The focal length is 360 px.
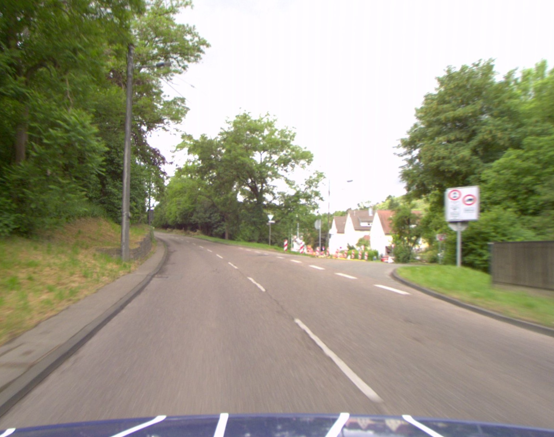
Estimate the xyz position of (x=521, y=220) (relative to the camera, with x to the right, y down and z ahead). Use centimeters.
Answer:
(1393, 18, 2331)

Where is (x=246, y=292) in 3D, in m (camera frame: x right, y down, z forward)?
(-0.93, 2.06, 9.76)

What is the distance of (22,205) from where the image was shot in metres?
12.7

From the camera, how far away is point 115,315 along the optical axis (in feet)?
21.7

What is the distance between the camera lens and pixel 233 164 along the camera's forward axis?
133ft

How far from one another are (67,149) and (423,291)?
11.5 m

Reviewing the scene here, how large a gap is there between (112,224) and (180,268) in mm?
7483

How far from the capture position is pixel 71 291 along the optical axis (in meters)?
7.85

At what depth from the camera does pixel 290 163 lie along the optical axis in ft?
137

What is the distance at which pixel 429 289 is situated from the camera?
10075 mm

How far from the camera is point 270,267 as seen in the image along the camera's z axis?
1626 centimetres

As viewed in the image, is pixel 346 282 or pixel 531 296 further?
pixel 346 282

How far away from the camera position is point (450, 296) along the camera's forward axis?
895 centimetres

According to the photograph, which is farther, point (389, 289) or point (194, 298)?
point (389, 289)

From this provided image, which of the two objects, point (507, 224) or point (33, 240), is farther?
point (507, 224)

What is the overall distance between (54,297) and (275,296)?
5231 mm

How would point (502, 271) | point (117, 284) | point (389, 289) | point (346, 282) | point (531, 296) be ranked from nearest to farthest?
point (531, 296), point (502, 271), point (117, 284), point (389, 289), point (346, 282)

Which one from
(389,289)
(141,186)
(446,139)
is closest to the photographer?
(389,289)

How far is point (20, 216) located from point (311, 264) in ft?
42.7

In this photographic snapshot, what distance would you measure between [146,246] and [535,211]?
22349mm

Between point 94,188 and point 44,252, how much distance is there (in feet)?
35.5

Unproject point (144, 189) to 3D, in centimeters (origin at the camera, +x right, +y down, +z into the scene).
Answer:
(-1035, -224, 2634)

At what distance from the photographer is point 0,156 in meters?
17.2
